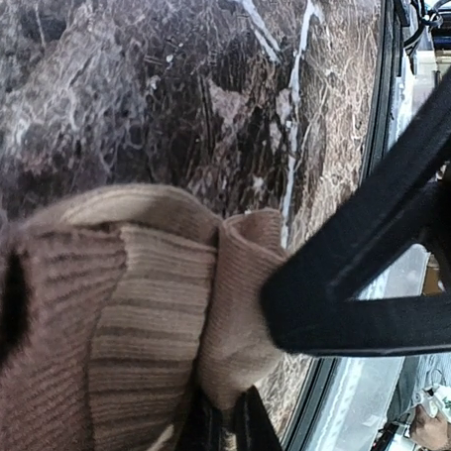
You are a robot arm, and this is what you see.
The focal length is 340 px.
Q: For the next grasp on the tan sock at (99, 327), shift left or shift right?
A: left
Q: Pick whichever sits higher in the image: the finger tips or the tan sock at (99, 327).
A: the tan sock at (99, 327)
